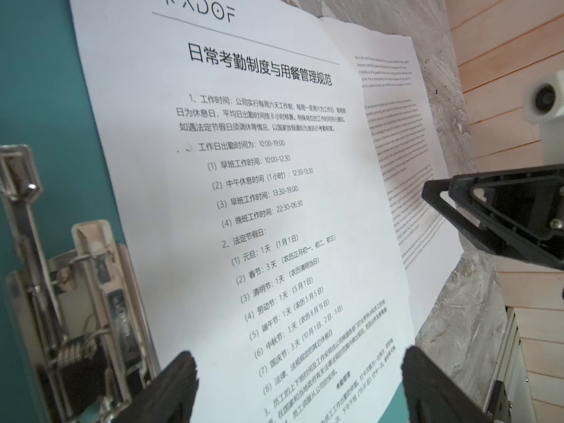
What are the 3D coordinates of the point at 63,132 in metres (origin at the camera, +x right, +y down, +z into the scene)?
(-0.083, -0.028, 0.106)

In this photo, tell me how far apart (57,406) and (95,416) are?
0.012 m

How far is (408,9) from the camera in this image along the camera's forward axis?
14.45 inches

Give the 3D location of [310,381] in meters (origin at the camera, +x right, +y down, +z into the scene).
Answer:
(0.018, 0.101, 0.164)

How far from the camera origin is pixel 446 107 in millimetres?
421

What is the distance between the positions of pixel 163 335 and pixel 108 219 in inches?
2.00

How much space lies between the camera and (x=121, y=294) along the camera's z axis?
0.109 metres

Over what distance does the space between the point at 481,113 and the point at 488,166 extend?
0.109 m

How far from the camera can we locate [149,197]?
12.0cm

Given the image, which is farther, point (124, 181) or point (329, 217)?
point (329, 217)

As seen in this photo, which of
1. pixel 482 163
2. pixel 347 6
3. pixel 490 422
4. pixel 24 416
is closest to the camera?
pixel 490 422

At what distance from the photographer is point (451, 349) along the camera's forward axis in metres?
0.318

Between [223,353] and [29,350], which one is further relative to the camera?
[223,353]

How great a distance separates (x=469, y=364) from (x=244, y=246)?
1.294ft

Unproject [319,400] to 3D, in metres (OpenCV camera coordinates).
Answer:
(0.025, 0.114, 0.167)

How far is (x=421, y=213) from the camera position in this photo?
12.13 inches

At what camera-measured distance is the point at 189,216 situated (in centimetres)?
13.0

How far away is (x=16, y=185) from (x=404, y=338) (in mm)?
285

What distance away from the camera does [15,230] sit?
0.094m

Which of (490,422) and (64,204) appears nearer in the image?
(490,422)

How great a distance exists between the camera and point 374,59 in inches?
10.93

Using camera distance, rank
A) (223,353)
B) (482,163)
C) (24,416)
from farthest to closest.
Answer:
(482,163)
(223,353)
(24,416)

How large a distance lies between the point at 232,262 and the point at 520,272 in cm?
68.9
